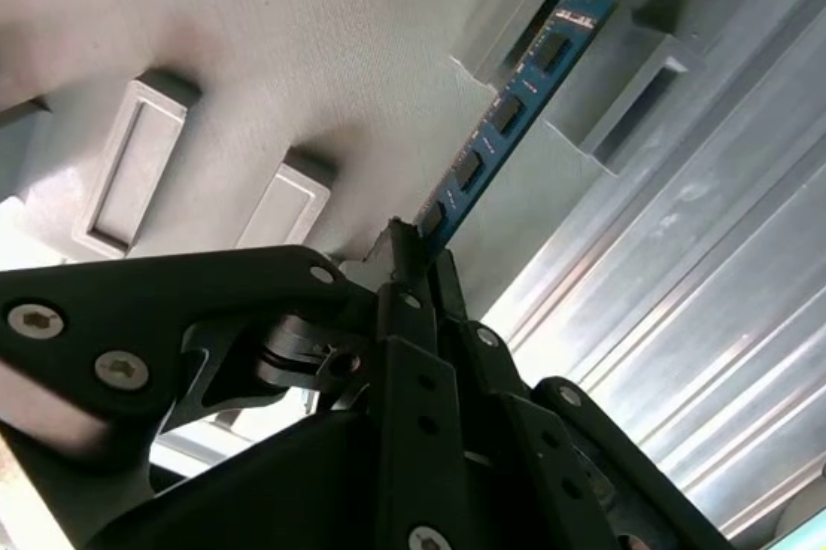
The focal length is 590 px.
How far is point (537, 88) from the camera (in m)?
0.138
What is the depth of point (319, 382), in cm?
11.9
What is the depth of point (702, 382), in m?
0.239
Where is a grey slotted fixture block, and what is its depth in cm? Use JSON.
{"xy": [152, 114], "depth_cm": 17.0}
